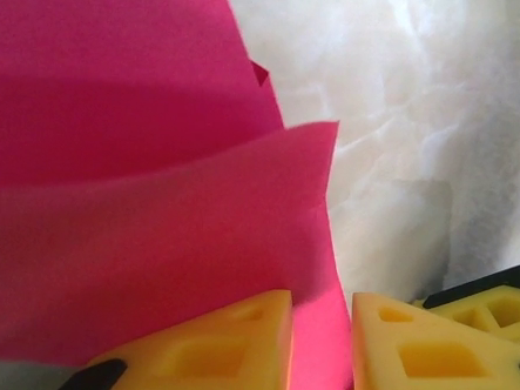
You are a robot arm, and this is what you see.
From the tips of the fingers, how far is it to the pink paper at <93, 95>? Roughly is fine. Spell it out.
Six centimetres.
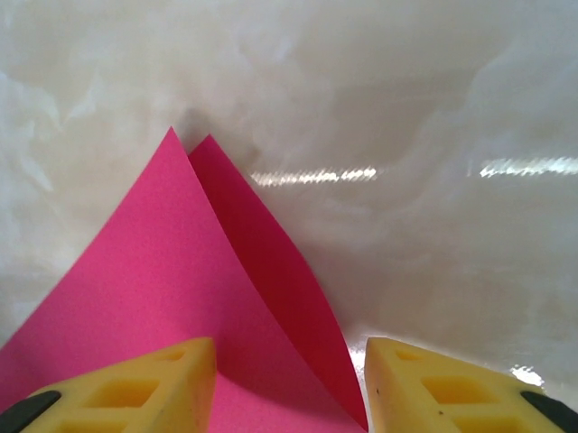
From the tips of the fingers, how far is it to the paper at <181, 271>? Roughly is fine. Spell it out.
Four centimetres.
